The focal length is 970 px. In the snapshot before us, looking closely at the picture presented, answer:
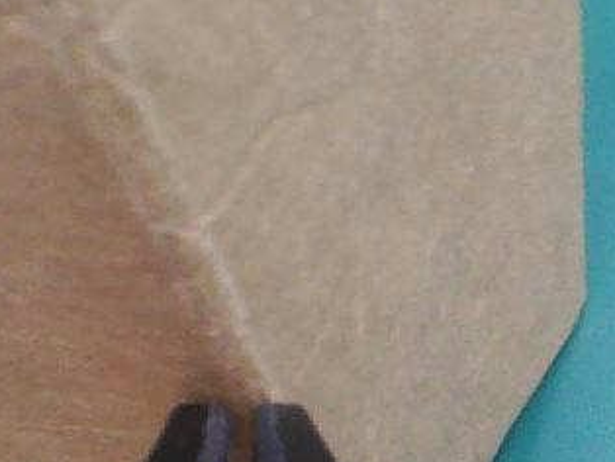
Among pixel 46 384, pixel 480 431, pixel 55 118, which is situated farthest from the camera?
pixel 480 431

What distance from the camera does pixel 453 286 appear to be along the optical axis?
171mm

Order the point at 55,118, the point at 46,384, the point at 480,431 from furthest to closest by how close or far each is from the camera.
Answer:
the point at 480,431, the point at 46,384, the point at 55,118

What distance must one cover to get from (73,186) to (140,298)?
1.8 centimetres

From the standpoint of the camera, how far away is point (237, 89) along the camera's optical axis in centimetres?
10.2

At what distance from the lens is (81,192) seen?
97 mm

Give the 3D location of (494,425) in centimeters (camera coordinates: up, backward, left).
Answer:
(-4.4, -22.3, -4.2)

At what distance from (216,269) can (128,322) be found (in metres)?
0.014

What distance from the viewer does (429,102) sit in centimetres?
14.2

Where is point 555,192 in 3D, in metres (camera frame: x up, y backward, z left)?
(0.008, -0.205, -0.051)

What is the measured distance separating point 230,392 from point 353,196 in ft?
0.102

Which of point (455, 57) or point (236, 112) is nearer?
point (236, 112)

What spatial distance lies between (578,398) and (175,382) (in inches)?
5.35

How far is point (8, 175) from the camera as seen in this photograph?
0.098 m

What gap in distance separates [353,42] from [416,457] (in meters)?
0.091

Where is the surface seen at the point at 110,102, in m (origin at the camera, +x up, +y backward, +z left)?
(0.012, -0.088, 0.018)

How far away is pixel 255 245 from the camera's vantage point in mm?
111

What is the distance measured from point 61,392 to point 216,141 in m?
0.050

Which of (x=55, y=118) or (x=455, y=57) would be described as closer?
(x=55, y=118)

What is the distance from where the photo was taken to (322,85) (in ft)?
0.380

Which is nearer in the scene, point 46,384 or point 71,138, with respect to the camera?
point 71,138

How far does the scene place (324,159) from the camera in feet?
0.395

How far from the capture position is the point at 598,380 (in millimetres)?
230
